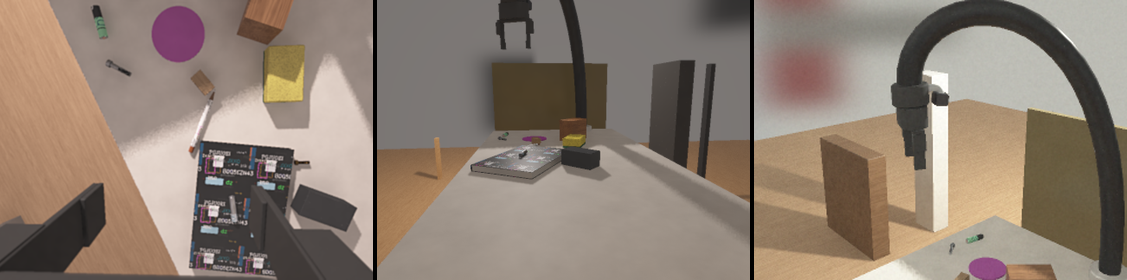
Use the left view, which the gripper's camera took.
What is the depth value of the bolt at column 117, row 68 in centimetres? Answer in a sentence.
Seen from the camera, the bolt at column 117, row 68 lies at a depth of 39.7 cm.
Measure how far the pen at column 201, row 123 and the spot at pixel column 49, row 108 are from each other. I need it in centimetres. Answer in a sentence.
From the pen at column 201, row 123 to the spot at pixel column 49, row 108 it is 128.0 cm.
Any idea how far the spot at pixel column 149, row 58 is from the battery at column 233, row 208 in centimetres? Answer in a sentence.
As the crow flies, the spot at pixel column 149, row 58 to the battery at column 233, row 208 is 29.3 cm.
